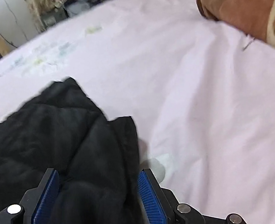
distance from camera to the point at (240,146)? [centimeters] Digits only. 21.5
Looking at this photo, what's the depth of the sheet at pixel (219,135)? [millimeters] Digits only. 234
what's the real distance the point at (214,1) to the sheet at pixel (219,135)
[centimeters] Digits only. 42.2
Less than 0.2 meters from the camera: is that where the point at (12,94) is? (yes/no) no
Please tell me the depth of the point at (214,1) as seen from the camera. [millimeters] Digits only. 436
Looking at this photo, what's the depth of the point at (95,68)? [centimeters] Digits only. 42.5
